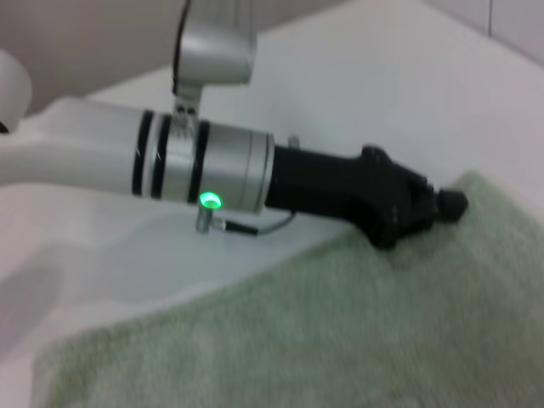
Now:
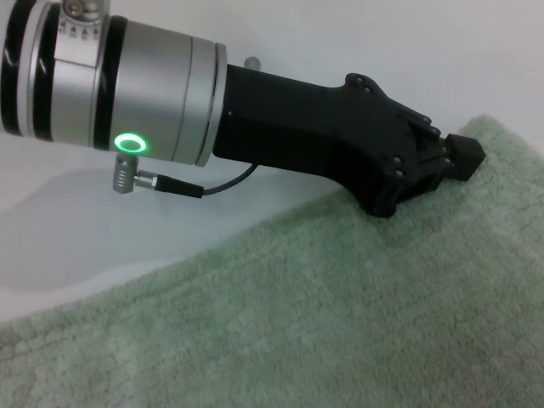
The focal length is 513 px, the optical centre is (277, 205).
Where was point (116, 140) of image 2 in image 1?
[201, 198]
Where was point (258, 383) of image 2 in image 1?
[298, 363]
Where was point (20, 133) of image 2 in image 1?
[141, 196]
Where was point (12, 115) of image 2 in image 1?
[138, 185]
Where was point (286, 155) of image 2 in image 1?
[315, 205]
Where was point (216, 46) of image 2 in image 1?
[267, 136]
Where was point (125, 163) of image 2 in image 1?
[205, 212]
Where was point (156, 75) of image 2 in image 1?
[228, 156]
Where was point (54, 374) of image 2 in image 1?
[160, 357]
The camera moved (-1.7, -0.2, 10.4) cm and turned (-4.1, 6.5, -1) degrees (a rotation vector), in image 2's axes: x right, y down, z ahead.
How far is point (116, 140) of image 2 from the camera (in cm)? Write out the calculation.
Same point in image 1: (201, 198)
Lens distortion: small
Corrected for the turn = (201, 198) rotated by (4.1, -6.5, 1) degrees = (140, 159)
Shift in x = 140 - 116 = 24 px
Pixels from centre = 140 - 277 = -137 px
Depth = (focal length · move right - pixels from centre · move ahead) / shift = (513 · (-1.7) - (-137) · 10.4) / 24 = (-872.1 - (-1424.8)) / 24 = 552.7 / 24 = 23.0 cm
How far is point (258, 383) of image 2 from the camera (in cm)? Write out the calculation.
Same point in image 1: (298, 363)
Lens distortion: small
Corrected for the turn = (298, 363) rotated by (4.1, -6.5, 1) degrees = (237, 324)
Shift in y = 324 - 383 = -59 px
Pixels from centre = 324 - 205 = 119 px
Depth = (focal length · move down - pixels from centre · move ahead) / shift = (513 · (-0.2) - 119 · 10.4) / (-59) = (-102.6 - 1237.6) / (-59) = -1340.2 / (-59) = 22.7 cm
